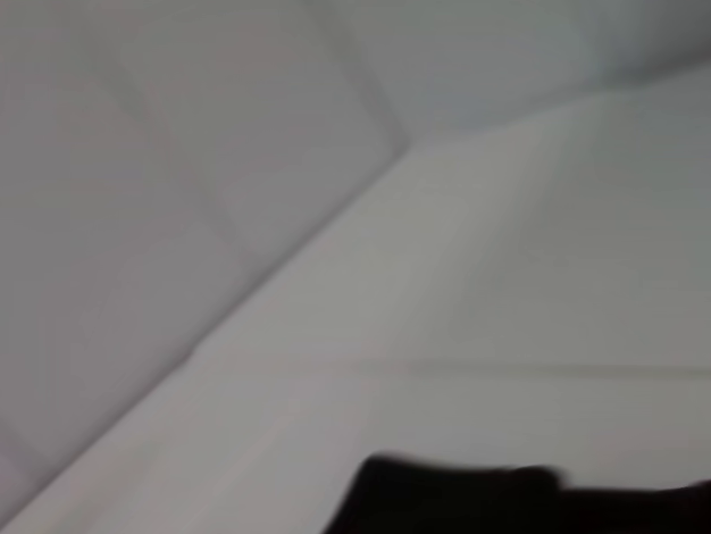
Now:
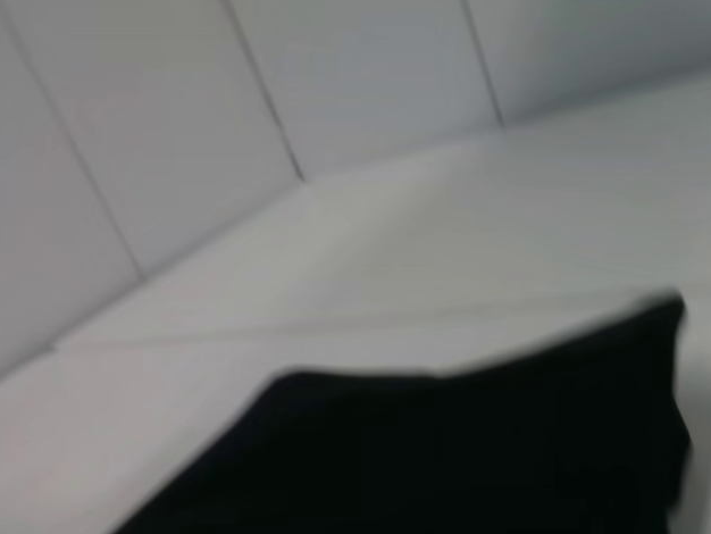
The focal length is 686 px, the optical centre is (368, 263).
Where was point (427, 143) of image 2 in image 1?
[528, 104]
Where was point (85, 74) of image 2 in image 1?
[171, 92]
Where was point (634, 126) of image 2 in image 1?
out of view
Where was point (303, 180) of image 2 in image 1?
[399, 152]
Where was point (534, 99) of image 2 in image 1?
[648, 46]
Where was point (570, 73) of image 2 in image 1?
[690, 14]
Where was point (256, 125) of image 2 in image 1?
[344, 105]
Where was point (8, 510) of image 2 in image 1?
out of view
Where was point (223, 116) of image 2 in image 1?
[310, 103]
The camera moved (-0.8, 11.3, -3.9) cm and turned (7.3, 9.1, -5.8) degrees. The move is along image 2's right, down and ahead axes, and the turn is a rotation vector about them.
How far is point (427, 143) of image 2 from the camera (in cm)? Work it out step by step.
Match in image 1: (528, 104)
Lens distortion: small
Without the rotation = (528, 104) rotated by (-7.3, -9.1, 5.8) degrees = (425, 207)
Disparity in y = 207 - 143 = 64 px
Pixels from centre = 207 - 263 = -56 px
Depth = (focal length * move down - pixels from centre * move ahead) / disparity = (686 * 11.3 - (-56) * (-3.9)) / 64 = (7751.8 - 218.4) / 64 = 7533.4 / 64 = 117.7 cm
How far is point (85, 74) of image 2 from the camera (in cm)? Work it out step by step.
Match in image 1: (171, 92)
Lens distortion: small
Without the rotation = (171, 92) rotated by (-7.3, -9.1, 5.8) degrees = (68, 150)
Disparity in y = 150 - 74 = 76 px
Pixels from centre = 150 - 263 = -113 px
Depth = (focal length * move down - pixels from centre * move ahead) / disparity = (686 * 11.3 - (-113) * (-3.9)) / 76 = (7751.8 - 440.7) / 76 = 7311.1 / 76 = 96.2 cm
